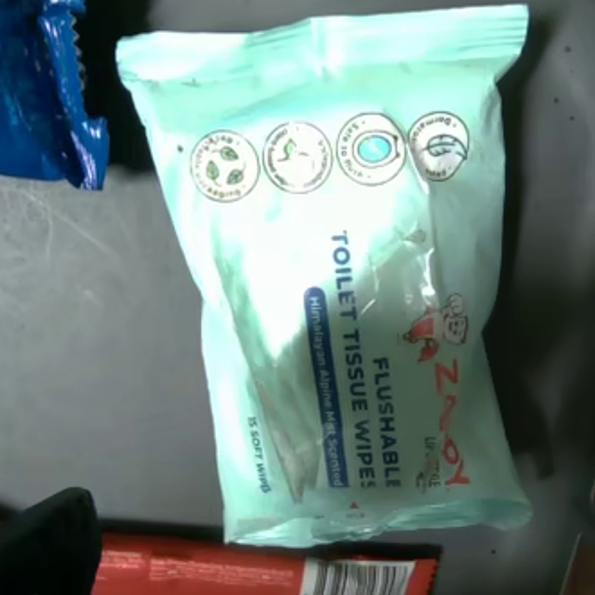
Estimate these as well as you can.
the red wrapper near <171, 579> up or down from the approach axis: Down.
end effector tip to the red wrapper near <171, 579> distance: 10.0 cm.
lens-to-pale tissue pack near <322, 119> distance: 12.1 cm.
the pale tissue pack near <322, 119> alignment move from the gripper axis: Left 1.0 cm, up 5.6 cm.
